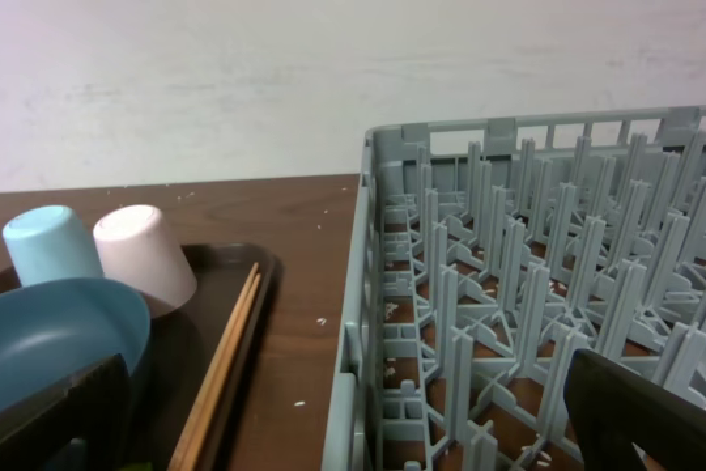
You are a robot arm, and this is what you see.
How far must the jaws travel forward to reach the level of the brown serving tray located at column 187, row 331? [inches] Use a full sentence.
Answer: The forward offset of the brown serving tray located at column 187, row 331 from the gripper's fingertips along the gripper's axis is 8.6 inches.
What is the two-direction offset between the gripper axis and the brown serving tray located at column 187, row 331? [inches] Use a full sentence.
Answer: To center the brown serving tray located at column 187, row 331 on the tool axis, the gripper moves 5.5 inches left and 6.0 inches down.
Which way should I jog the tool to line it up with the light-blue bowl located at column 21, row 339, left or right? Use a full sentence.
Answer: To grasp the light-blue bowl located at column 21, row 339, the jaws have to slide left.
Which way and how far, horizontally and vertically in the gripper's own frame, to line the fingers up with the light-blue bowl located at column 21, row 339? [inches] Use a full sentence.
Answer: To line the gripper up with the light-blue bowl located at column 21, row 339 in its own frame, it should move 10.9 inches left and 6.1 inches down.
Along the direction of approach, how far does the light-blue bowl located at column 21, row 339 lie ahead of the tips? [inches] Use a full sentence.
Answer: Only counting the approach direction, the light-blue bowl located at column 21, row 339 is forward of the fingertip plane by 8.2 inches.
